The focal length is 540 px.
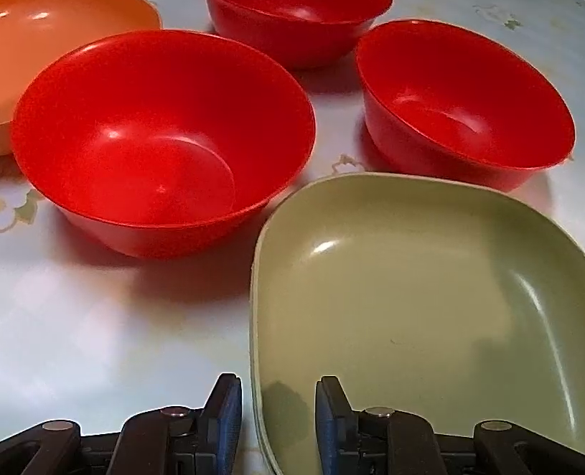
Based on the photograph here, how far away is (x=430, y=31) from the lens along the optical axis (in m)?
0.276

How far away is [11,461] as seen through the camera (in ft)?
0.259

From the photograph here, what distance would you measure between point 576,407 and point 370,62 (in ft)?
0.603

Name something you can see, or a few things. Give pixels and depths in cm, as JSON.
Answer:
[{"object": "orange plate", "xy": [21, 54], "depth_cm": 27.2}, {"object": "large red bowl", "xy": [164, 141], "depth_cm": 24.2}]

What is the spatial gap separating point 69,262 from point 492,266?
0.170 metres

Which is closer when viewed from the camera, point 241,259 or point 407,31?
point 241,259

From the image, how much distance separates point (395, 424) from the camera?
99 mm

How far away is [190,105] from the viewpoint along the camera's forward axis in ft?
0.785

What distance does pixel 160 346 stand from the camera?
189 millimetres

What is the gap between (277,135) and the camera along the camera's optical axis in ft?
0.720

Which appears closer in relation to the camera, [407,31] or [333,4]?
[407,31]

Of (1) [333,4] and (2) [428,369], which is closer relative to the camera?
(2) [428,369]

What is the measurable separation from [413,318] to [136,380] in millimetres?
102

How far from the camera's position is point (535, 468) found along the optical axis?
8.1cm

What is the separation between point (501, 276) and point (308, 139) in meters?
0.094

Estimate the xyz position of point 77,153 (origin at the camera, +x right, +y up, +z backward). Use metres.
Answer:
(-0.093, 0.037, -0.217)

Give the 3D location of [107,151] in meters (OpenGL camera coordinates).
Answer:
(-0.083, 0.040, -0.229)

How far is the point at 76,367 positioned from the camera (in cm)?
17.7
